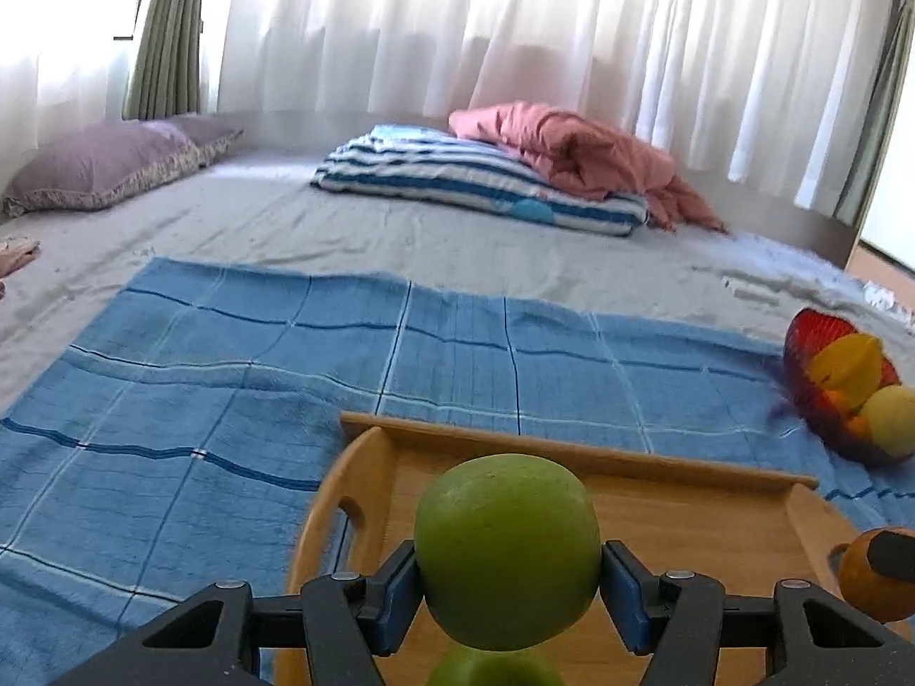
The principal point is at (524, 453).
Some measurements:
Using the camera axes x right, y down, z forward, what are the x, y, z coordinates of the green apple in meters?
(-0.002, 0.029, 0.121)
